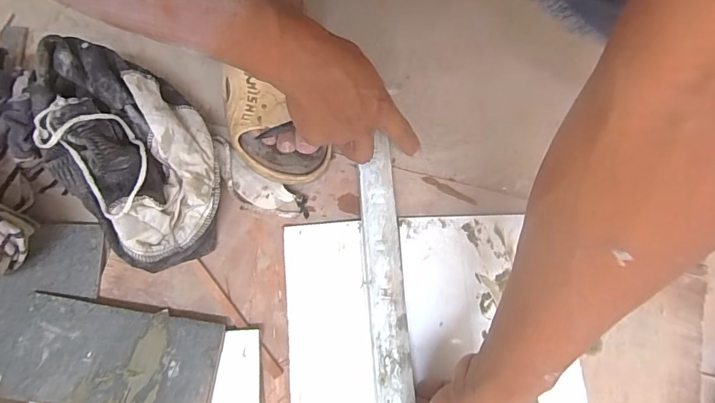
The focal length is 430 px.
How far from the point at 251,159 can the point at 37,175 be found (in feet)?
0.798

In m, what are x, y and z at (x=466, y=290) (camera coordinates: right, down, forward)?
(0.110, 0.091, 0.447)

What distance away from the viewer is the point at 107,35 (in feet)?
1.672

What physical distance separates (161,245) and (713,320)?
565mm

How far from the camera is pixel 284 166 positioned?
432 mm

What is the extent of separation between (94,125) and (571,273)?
15.86 inches

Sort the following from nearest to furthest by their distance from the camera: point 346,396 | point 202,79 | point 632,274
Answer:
point 632,274
point 346,396
point 202,79

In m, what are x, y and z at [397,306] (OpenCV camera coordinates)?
(0.037, 0.100, 0.412)

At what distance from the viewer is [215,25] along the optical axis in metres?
0.294

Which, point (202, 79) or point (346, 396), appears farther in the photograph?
point (202, 79)

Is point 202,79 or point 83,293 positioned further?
point 202,79

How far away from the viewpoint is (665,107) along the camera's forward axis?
193mm

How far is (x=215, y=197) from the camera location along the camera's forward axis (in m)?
0.416

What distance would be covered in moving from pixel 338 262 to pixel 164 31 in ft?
0.867

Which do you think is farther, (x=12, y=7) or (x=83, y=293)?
(x=12, y=7)

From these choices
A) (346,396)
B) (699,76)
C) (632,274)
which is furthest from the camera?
(346,396)

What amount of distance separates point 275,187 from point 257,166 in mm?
30

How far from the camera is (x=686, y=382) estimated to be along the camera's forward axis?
1.482 feet

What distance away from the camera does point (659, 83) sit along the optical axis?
0.630 feet

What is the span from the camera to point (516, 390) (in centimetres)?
28.2

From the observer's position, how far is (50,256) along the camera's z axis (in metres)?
0.417

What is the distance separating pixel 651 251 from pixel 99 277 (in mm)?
461

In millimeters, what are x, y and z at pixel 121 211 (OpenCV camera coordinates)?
(-220, 9, 380)
